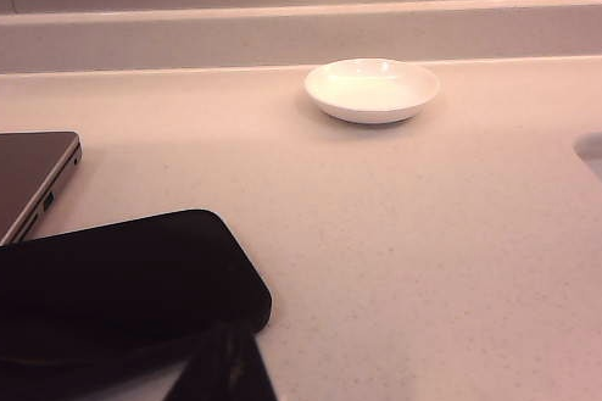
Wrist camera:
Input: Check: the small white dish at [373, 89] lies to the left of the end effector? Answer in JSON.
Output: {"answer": false}
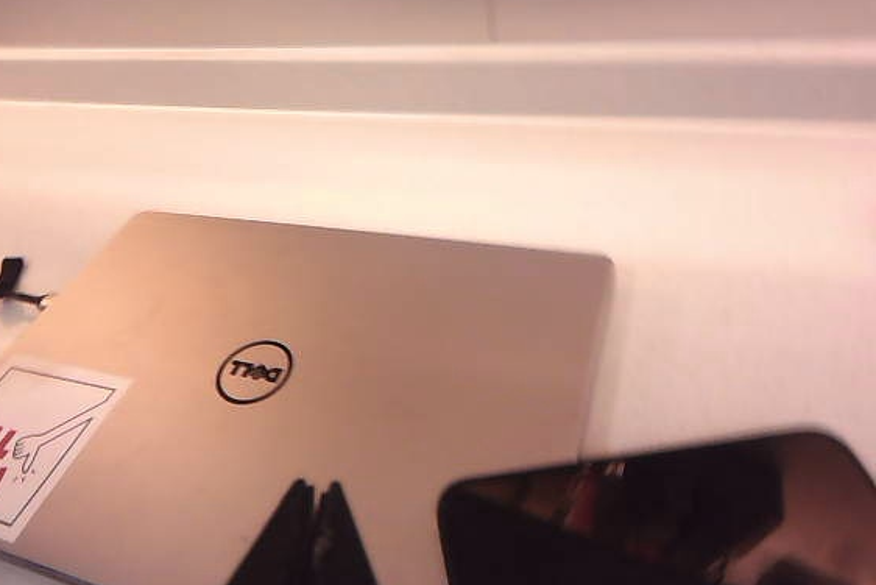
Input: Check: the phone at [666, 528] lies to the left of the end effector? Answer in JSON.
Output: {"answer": false}
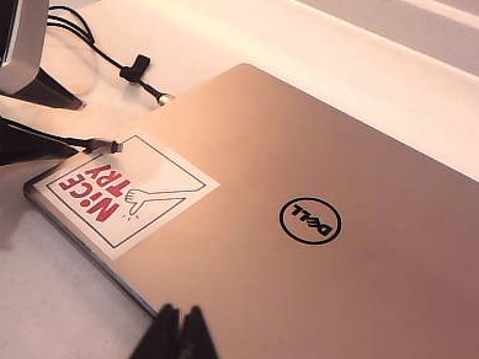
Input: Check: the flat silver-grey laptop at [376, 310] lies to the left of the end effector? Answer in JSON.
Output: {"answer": false}
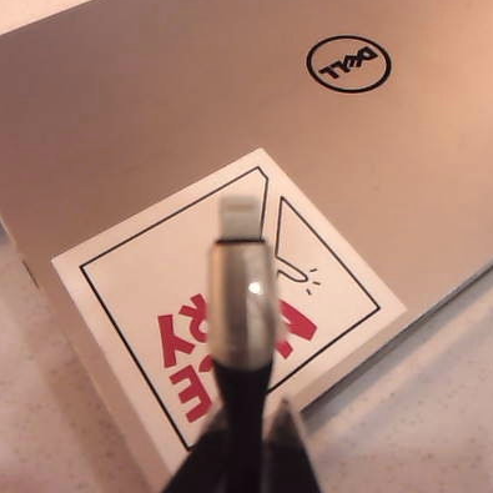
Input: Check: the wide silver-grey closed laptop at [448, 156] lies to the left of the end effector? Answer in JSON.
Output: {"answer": false}
